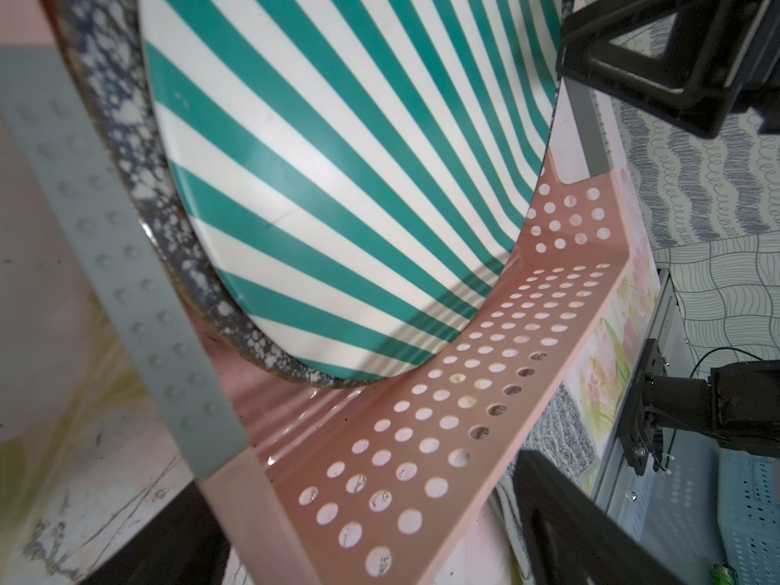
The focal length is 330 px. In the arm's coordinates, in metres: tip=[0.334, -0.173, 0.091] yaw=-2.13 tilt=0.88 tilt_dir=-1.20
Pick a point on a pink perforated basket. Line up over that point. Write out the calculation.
Pink perforated basket: at (422, 430)
Going straight down, the gripper lands at: (286, 426)
Offset right in the picture ≈ 0.050 m
Offset up in the picture ≈ -0.001 m
Picture right, in the arm's axes = (cos(yaw), sin(yaw)) = (cos(-2.13), sin(-2.13)) = (-0.531, -0.848)
Picture up, in the arm's axes = (-sin(yaw), cos(yaw)) = (0.848, -0.531)
Move = offset right × picture right + offset up × picture up = 0.050 × (-0.531, -0.848) + (-0.001) × (0.848, -0.531) = (-0.027, -0.042) m
Target = tip + move = (0.334, -0.173) + (-0.027, -0.042) = (0.307, -0.215) m
Length of the move = √((-0.027)² + (-0.042)²) = 0.050 m
Already lined up (within 0.02 m)? 0.050 ≥ 0.02, so no
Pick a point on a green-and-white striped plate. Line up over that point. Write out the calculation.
Green-and-white striped plate: at (347, 177)
Going straight down, the gripper lands at: (286, 426)
Offset right in the picture ≈ -0.002 m
Offset up in the picture ≈ 0.094 m
Picture right, in the arm's axes = (cos(yaw), sin(yaw)) = (cos(-2.13), sin(-2.13)) = (-0.531, -0.848)
Picture up, in the arm's axes = (-sin(yaw), cos(yaw)) = (0.848, -0.531)
Move = offset right × picture right + offset up × picture up = -0.002 × (-0.531, -0.848) + 0.094 × (0.848, -0.531) = (0.081, -0.048) m
Target = tip + move = (0.334, -0.173) + (0.081, -0.048) = (0.415, -0.221) m
Length of the move = √(0.081² + (-0.048)²) = 0.094 m
Already lined up (within 0.02 m)? 0.094 ≥ 0.02, so no
